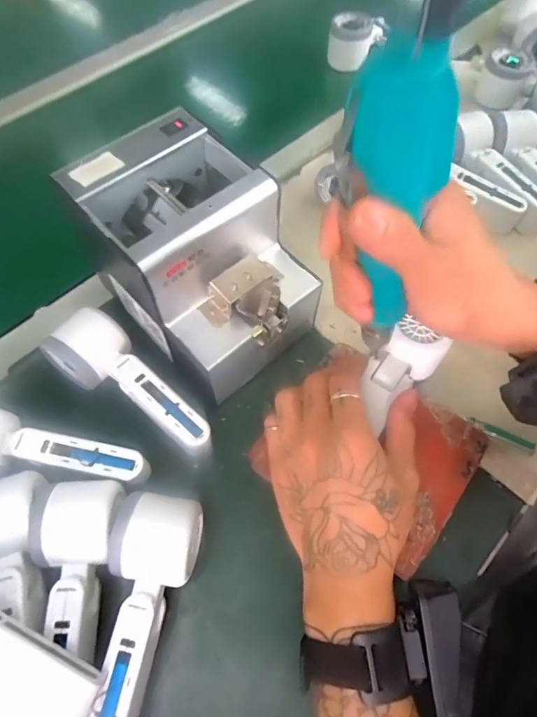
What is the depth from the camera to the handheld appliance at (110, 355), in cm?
37.0
